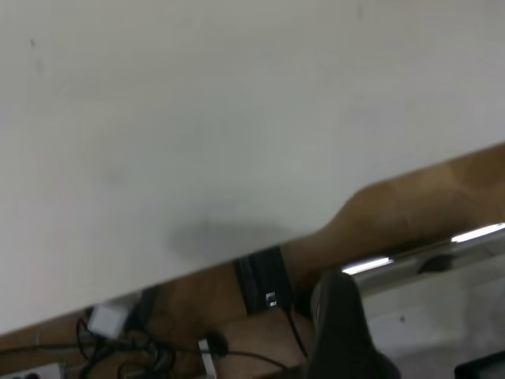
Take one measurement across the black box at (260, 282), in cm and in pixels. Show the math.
Actual span ≈ 12.6 cm
Edges: (240, 288), (286, 275)
Span in pixels = √((286 − 240)² + (288 − 275)²) = 48 px
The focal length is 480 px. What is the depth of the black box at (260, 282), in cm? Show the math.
Distance from the camera = focal length × actual span / span in pixels = 480 × 12.6 / 48 = 126.0 cm
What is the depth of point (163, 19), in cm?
42.4
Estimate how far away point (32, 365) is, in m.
1.30
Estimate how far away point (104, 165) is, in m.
0.42
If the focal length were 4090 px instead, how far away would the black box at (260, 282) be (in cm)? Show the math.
Distance from the camera = focal length × actual span / span in pixels = 4090 × 12.6 / 48 = 1073.6 cm
